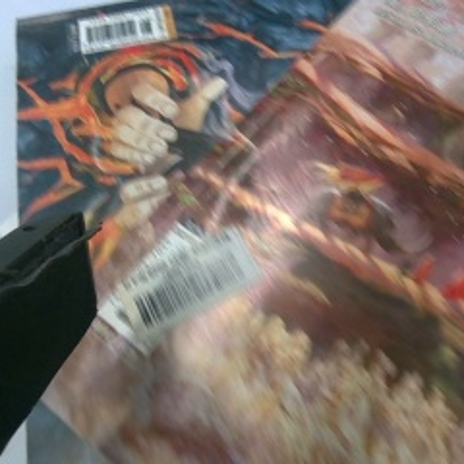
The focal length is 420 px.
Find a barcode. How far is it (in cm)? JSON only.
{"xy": [182, 281], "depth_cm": 12.6}
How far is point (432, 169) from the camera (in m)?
0.140
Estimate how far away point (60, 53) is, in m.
0.167
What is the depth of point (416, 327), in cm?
12.0
